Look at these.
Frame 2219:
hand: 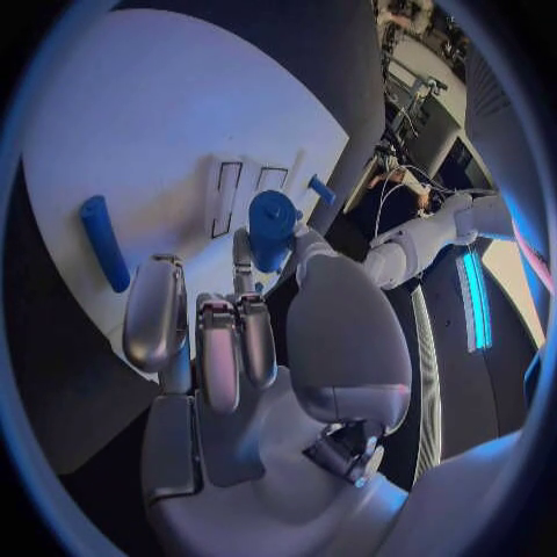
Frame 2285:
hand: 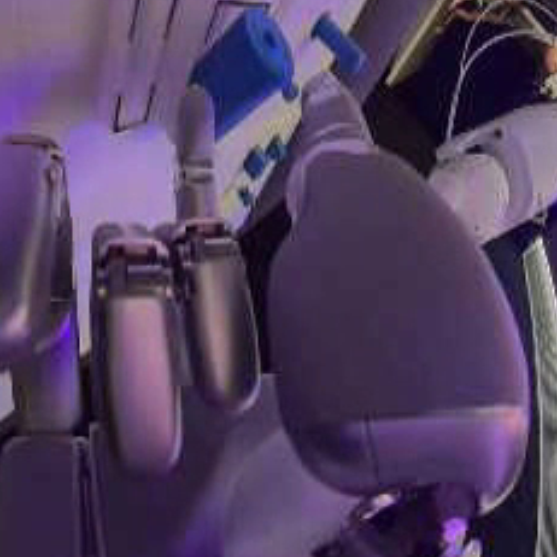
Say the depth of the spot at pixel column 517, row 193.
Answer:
32.7 centimetres
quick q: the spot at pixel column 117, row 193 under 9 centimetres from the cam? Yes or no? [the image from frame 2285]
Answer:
No
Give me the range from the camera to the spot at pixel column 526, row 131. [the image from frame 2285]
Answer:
31.7 centimetres
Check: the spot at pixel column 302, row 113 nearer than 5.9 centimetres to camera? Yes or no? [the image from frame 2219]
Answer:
No
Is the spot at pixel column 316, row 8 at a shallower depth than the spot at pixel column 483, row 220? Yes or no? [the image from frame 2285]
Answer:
Yes
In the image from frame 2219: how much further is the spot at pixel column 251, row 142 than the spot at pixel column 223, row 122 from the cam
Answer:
2.8 centimetres
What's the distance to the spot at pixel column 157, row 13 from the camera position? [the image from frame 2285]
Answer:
9.3 centimetres
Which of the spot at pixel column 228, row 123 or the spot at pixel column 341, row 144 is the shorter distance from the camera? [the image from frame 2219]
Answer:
The spot at pixel column 228, row 123
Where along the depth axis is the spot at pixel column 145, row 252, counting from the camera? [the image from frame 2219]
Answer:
9.0 centimetres
